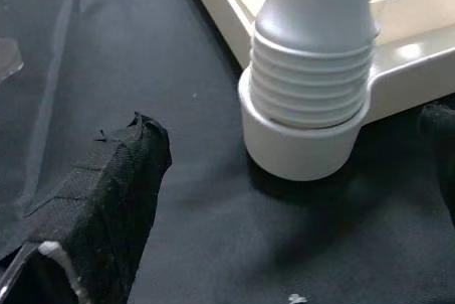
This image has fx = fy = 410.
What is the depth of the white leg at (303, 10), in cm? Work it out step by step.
Real span ≈ 3.2 cm
Opposite edges: (263, 6), (371, 18)
Apparent span = √((371 - 263)² + (18 - 6)²) = 109 px
Distance from the camera = focal length · real span / apparent span = 410 · 3.2 / 109 = 12.0 cm
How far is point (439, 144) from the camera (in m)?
0.094
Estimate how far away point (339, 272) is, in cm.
14.1
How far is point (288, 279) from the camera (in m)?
0.140
